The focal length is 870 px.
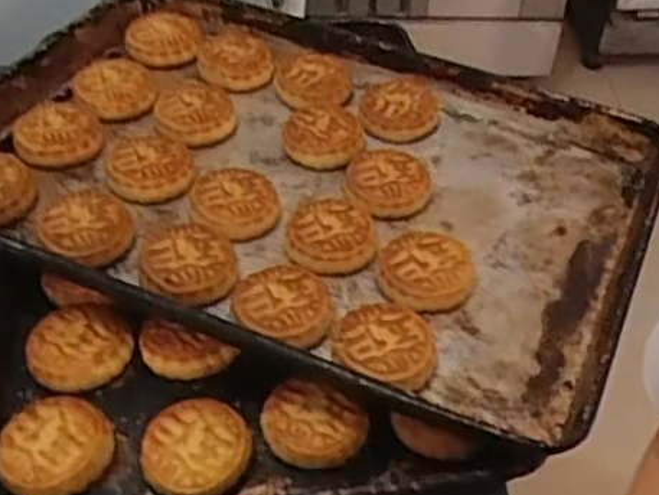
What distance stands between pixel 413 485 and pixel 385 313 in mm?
128

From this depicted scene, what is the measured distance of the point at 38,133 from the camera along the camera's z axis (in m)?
0.82

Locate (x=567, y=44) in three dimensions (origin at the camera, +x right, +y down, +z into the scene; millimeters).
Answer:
(603, -516, 2166)

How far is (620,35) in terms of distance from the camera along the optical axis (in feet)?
7.31

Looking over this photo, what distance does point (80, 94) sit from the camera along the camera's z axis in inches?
34.44

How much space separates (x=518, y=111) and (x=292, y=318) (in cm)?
34.9

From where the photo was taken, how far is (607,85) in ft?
7.29

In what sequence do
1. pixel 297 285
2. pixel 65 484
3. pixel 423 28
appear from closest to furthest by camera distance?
pixel 65 484 < pixel 297 285 < pixel 423 28

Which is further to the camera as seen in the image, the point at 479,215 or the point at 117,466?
the point at 479,215

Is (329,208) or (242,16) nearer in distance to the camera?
(329,208)

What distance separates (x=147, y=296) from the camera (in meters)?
0.64

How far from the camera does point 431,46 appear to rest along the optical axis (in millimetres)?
2204

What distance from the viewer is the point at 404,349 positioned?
0.63 meters

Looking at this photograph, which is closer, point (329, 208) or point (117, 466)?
point (117, 466)

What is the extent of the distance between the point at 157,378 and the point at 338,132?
29.0cm

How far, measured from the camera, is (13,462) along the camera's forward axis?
61.4 centimetres

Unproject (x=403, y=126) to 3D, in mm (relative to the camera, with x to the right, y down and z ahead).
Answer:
(71, -116, 831)

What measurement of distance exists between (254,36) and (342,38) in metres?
0.09

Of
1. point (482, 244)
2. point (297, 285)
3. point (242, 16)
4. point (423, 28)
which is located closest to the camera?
point (297, 285)

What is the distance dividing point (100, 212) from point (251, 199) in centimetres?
12.4

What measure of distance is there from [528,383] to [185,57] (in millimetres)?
523

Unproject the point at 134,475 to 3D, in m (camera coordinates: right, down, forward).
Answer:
(-0.140, 0.164, 0.638)

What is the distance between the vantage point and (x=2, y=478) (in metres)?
0.62
